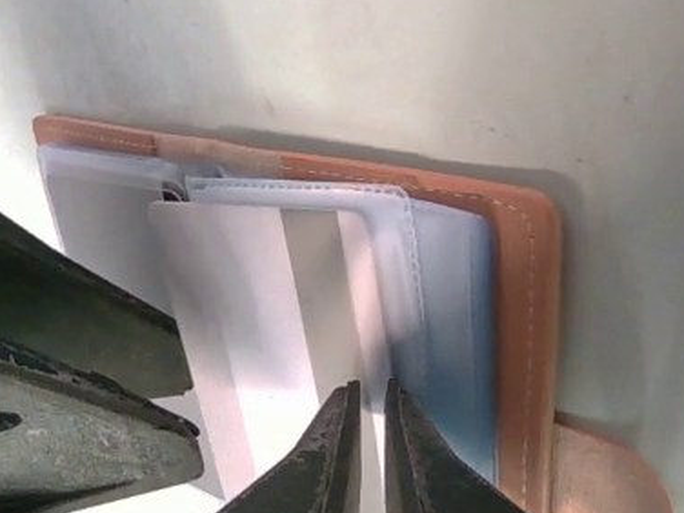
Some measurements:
**Question:** Please tell me the depth of the spot at pixel 450,128 as seen from the camera. Measure in metres. Number only.
**Answer:** 0.127

**Question:** Please compute the straight-line distance between the spot at pixel 59,330 and the spot at pixel 512,51. Measure in metres. Number only.
**Answer:** 0.115

**Question:** Depth check: which is nearer the camera, the spot at pixel 59,330 or the spot at pixel 512,51?
**Answer:** spot at pixel 512,51

**Question:** depth of the spot at pixel 532,219
Measure in metres. Number only.
**Answer:** 0.120

